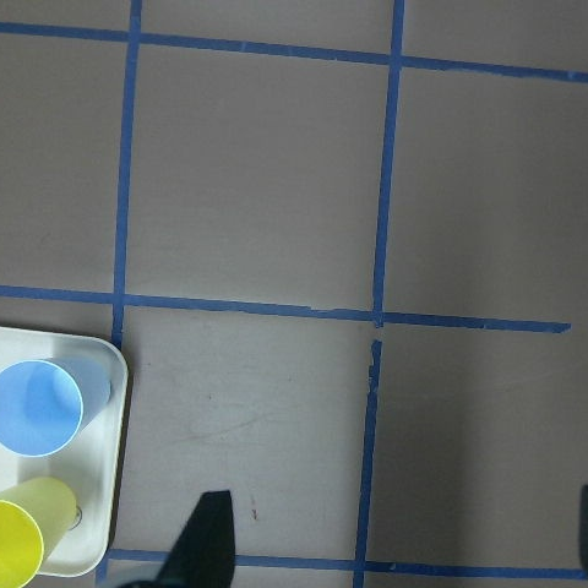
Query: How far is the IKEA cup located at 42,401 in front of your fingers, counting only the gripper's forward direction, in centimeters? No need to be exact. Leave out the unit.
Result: 30
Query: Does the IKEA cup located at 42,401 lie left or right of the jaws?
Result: left
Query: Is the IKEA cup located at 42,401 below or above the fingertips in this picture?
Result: above
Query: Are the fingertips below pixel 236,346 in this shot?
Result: yes
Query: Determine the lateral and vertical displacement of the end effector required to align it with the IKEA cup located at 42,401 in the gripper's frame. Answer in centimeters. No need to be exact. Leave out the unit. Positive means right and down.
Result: -28, 6
